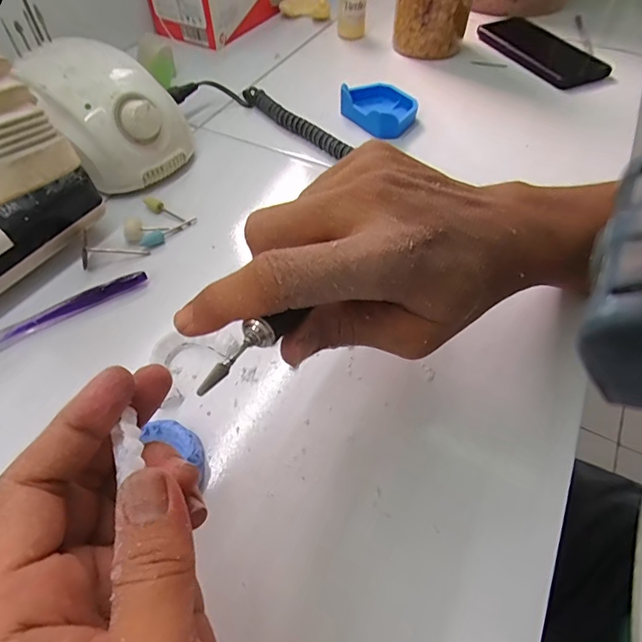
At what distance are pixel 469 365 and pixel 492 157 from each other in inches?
15.74

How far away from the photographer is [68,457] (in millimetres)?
153

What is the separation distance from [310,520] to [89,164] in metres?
0.326

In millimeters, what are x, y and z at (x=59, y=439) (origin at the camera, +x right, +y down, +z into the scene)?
(-91, 41, 153)

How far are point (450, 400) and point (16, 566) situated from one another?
0.223 m

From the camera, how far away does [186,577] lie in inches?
5.36

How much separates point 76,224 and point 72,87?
0.367ft

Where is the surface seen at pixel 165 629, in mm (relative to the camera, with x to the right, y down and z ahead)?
(-43, 85, 120)

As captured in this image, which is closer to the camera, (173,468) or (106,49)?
(173,468)

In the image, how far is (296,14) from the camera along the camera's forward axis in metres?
0.622

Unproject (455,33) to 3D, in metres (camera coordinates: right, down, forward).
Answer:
(0.166, -0.353, 0.539)

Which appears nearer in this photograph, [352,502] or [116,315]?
[352,502]

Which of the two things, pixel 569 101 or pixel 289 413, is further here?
pixel 569 101

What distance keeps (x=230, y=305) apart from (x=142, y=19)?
605 mm

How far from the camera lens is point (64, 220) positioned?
32.0 cm

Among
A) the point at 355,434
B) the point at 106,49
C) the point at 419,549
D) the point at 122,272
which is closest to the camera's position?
the point at 419,549

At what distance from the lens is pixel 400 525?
0.231 metres

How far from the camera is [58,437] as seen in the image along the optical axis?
0.153 m

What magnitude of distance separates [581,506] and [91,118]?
0.583 m

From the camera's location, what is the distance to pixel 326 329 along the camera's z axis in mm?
189

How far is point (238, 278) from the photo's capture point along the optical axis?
0.164 m

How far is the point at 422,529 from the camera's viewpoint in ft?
0.753

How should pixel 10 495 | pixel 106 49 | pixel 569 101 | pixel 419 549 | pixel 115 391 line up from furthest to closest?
1. pixel 569 101
2. pixel 106 49
3. pixel 419 549
4. pixel 115 391
5. pixel 10 495
